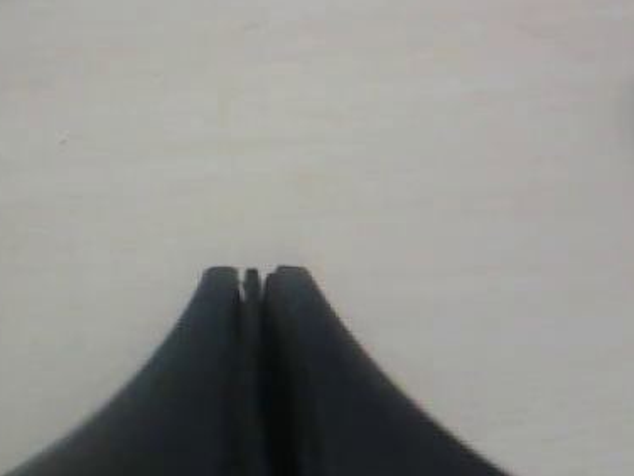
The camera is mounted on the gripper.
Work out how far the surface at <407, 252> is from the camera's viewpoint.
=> approx. 385 mm
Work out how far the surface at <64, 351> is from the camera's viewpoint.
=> approx. 357 mm
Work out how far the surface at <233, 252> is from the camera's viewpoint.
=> approx. 409 mm
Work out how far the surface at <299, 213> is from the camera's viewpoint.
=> approx. 412 mm
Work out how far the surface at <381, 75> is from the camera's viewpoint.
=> approx. 506 mm
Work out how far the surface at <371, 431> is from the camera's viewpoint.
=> approx. 78 mm
